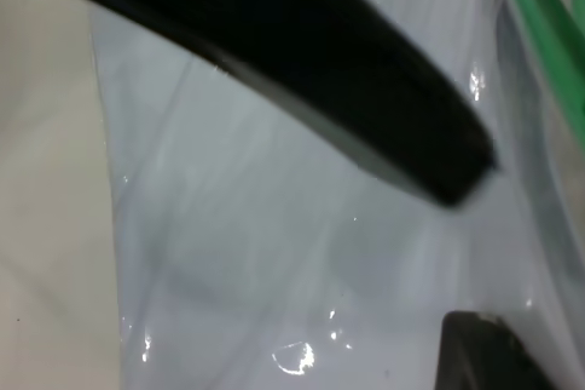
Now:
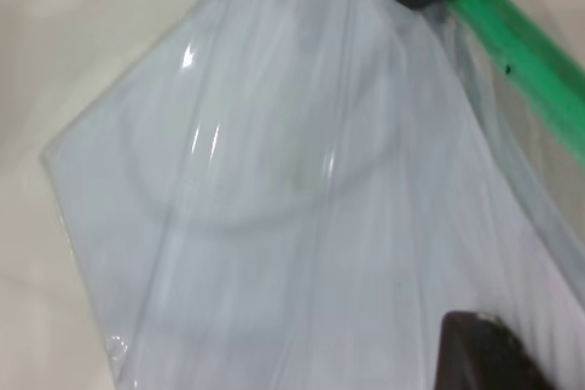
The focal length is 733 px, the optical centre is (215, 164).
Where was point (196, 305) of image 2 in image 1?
[269, 275]
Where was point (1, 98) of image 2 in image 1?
[27, 32]
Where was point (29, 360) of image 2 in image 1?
[70, 327]
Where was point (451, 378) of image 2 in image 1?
on the gripper
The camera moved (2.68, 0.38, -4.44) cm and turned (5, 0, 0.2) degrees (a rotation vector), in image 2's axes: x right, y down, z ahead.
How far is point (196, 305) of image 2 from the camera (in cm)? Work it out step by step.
In image 1: (269, 275)
Lens distortion: small
Corrected for the turn = (269, 275) rotated by (-5, 0, -0.2) degrees = (270, 341)
Shift in x = 270 − 196 = 74 px
Pixels from centre = 270 − 215 = 55 px
Depth = (focal length × move right − pixels from centre × move ahead) ÷ shift = (733 × 2.68 − 55 × (-4.44)) ÷ 74 = (1964.44 − (-244.2)) ÷ 74 = 2208.64 ÷ 74 = 29.8 cm
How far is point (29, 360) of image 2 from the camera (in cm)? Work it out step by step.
In image 1: (70, 327)
Lens distortion: small
Corrected for the turn = (70, 327) rotated by (-5, 0, -0.2) degrees = (67, 396)
Shift in x = 67 − 29 = 38 px
Pixels from centre = 67 − 215 = -148 px
Depth = (focal length × move right − pixels from centre × move ahead) ÷ shift = (733 × 2.68 − (-148) × (-4.44)) ÷ 38 = (1964.44 − 657.12) ÷ 38 = 1307.32 ÷ 38 = 34.4 cm
